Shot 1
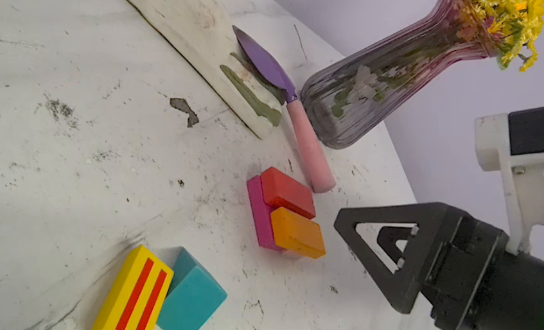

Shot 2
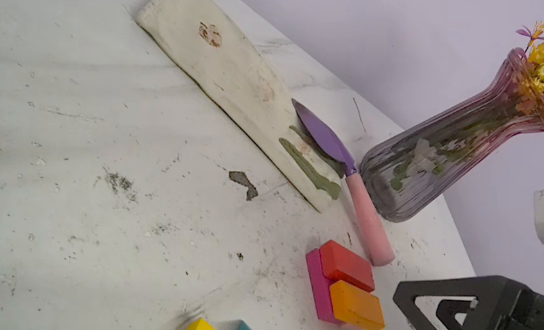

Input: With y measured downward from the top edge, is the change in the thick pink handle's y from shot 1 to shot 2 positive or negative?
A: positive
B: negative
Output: A: positive
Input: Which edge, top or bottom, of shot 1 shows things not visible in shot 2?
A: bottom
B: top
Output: A: bottom
